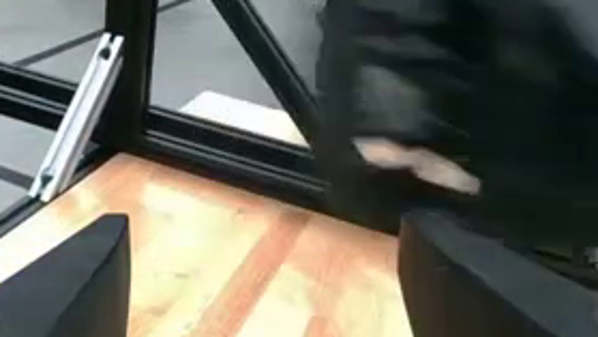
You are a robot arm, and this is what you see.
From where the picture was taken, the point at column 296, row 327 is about 480 mm away.
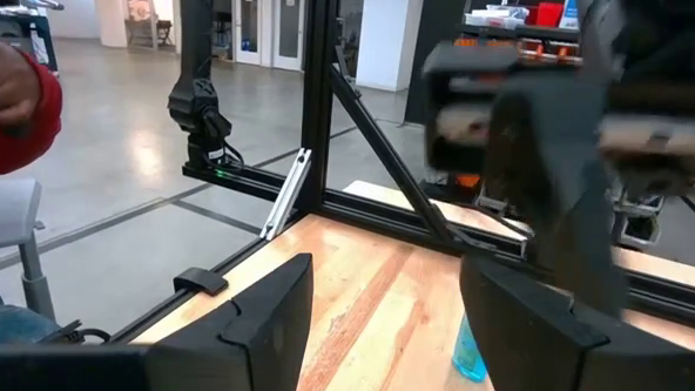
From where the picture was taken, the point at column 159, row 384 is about 36 mm away.
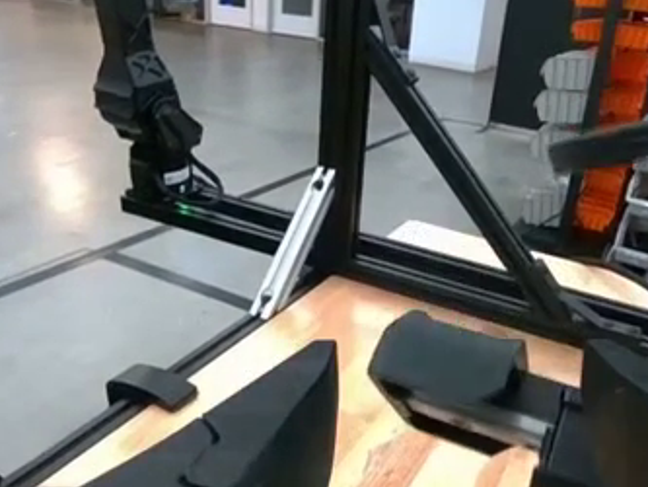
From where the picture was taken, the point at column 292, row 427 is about 77 mm away.
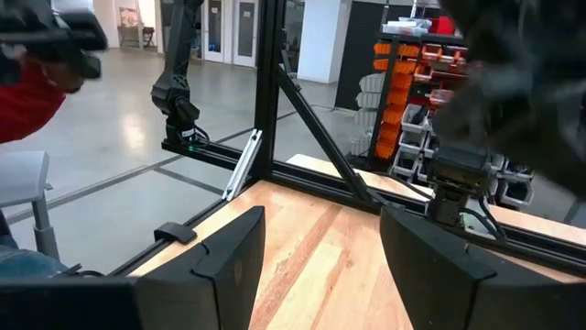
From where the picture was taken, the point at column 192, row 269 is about 61 mm away.
